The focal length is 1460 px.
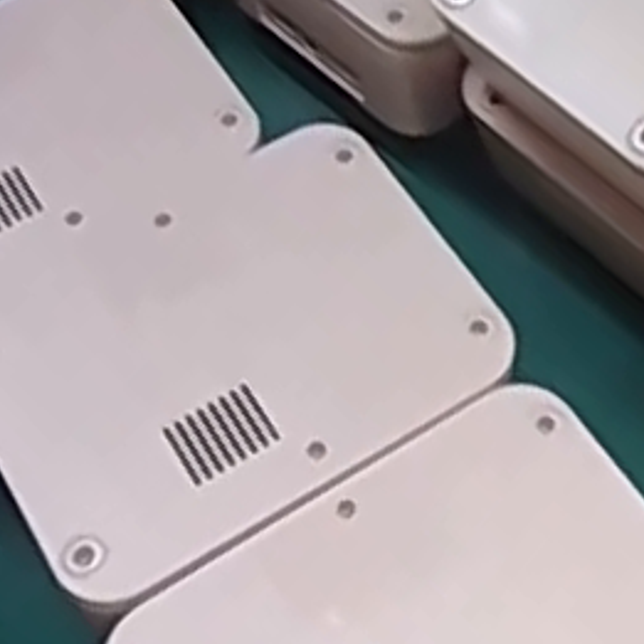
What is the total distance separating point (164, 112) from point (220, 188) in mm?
34

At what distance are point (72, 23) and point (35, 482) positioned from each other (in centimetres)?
15.3

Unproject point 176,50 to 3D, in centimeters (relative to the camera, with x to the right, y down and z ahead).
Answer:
(-4.3, -8.1, 43.2)

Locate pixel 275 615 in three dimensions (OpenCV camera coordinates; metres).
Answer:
(-0.011, 0.067, 0.344)

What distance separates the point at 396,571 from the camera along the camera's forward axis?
34.7 cm

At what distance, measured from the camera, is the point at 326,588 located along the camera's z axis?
34.7 cm

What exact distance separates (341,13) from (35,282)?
0.12 m

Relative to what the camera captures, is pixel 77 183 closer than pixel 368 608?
No

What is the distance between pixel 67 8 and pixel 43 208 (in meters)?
0.08

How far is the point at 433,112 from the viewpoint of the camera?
42.8 centimetres

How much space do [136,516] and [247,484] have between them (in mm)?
27

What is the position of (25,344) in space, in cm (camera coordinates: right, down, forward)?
(-7.7, 0.5, 38.9)

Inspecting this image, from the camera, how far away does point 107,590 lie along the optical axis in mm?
351

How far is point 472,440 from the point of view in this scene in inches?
14.22

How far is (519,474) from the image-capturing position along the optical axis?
35.5cm

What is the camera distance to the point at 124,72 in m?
0.43

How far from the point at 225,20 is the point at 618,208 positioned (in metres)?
0.15

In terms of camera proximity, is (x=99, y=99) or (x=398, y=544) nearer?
(x=398, y=544)

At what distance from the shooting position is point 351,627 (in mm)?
341

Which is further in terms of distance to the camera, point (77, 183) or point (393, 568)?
point (77, 183)

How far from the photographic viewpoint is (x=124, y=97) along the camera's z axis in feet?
1.40
